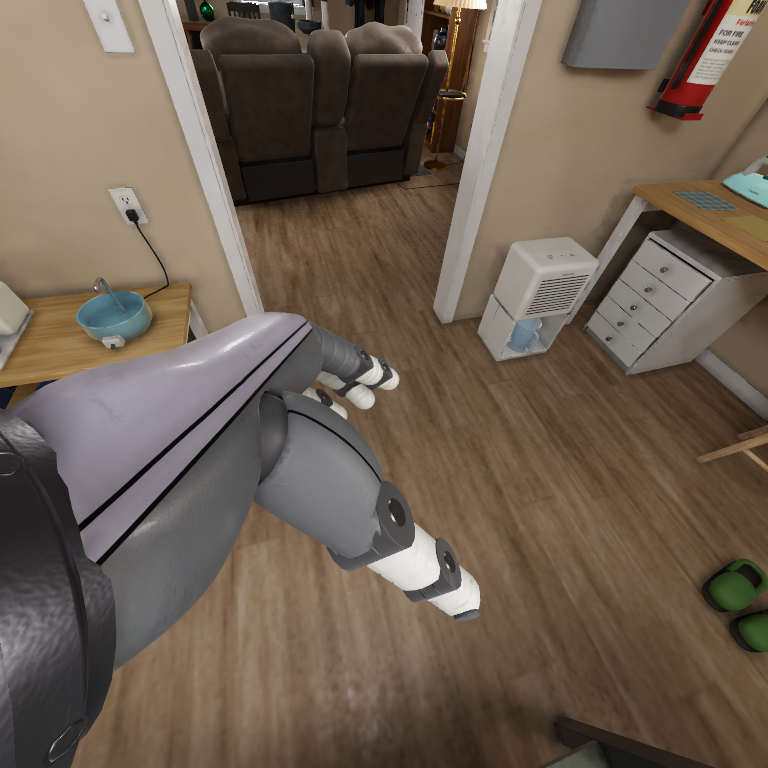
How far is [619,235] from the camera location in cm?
157.3

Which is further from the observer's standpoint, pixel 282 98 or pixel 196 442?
pixel 282 98

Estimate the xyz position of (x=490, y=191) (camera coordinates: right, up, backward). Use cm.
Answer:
(46.0, 83.1, -141.6)

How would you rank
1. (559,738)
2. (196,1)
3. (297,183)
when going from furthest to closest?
(196,1)
(297,183)
(559,738)

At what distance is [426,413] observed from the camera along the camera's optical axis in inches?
60.71

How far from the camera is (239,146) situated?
238.2cm

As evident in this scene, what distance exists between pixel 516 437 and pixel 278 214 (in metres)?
2.50

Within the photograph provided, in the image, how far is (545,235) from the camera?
1.68 metres

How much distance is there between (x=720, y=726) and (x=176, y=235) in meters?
2.31

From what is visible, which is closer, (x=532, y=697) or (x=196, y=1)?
(x=532, y=697)

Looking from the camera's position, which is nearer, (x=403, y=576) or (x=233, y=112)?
(x=403, y=576)

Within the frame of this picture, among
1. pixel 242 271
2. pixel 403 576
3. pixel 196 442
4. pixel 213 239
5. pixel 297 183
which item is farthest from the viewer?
pixel 297 183

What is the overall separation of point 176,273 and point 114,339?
394 mm

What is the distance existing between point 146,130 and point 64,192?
34.0 cm

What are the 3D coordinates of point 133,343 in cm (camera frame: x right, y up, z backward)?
(-84.8, 13.7, -111.0)

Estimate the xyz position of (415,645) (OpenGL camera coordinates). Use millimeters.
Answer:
(96, -800, -1004)

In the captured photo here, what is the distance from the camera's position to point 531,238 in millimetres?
1668

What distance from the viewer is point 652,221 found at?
1804 millimetres

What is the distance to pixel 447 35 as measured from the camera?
10.222 ft

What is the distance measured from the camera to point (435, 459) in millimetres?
1397

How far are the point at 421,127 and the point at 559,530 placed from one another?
3.21 meters

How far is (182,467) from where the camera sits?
5.1cm

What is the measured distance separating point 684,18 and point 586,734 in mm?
2196
